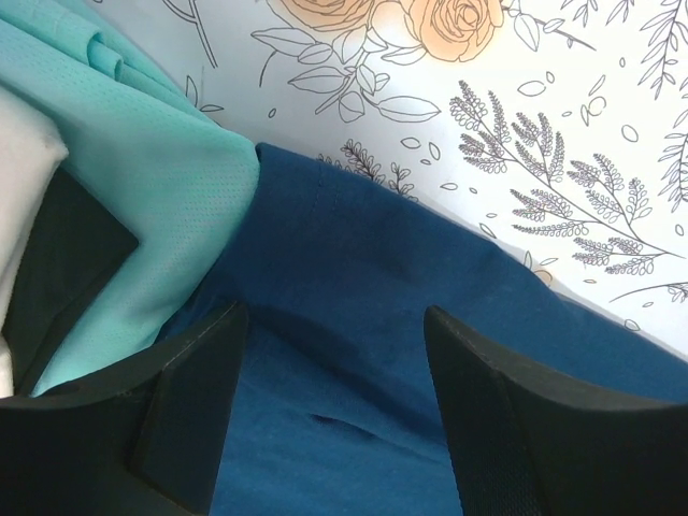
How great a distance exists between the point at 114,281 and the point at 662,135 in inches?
7.69

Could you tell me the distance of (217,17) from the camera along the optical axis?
0.127 metres

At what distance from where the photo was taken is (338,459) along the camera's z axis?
0.666 ft

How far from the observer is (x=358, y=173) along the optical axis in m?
0.149

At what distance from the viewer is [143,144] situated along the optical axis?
0.389 feet

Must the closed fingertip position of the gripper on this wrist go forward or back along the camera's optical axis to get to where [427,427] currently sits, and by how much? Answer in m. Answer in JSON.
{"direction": "forward", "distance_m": 0.037}

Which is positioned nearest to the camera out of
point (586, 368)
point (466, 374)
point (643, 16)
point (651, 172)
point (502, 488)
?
point (502, 488)

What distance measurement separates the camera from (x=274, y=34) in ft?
0.423

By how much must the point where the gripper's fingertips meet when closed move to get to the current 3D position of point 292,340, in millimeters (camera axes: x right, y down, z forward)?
(-16, 13, 20)

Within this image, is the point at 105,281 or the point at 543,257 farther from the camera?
the point at 543,257

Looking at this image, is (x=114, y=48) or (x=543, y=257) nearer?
(x=114, y=48)

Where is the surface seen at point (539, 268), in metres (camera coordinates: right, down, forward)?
(0.081, 0.002, 0.167)

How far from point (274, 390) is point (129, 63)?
129 mm

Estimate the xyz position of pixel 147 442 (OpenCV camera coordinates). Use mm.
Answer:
(-34, 33, 76)

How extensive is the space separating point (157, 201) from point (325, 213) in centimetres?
5.3

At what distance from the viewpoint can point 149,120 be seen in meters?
0.112

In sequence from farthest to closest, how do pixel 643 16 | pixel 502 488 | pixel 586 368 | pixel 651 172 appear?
pixel 586 368 → pixel 651 172 → pixel 643 16 → pixel 502 488

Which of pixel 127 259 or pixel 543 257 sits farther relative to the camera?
pixel 543 257

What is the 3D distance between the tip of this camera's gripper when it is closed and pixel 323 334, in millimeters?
21

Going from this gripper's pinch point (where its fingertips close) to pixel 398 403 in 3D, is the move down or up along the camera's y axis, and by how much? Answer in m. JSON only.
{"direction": "down", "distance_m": 0.043}

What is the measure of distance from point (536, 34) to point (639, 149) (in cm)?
5.6

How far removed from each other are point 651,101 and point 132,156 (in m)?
0.167

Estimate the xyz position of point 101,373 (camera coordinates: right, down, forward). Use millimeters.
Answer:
(-47, 23, 85)

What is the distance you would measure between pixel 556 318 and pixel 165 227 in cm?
14.9

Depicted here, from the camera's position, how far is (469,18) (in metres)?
0.127

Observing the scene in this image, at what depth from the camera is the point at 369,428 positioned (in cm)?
18.3

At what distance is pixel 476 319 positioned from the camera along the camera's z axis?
0.547ft
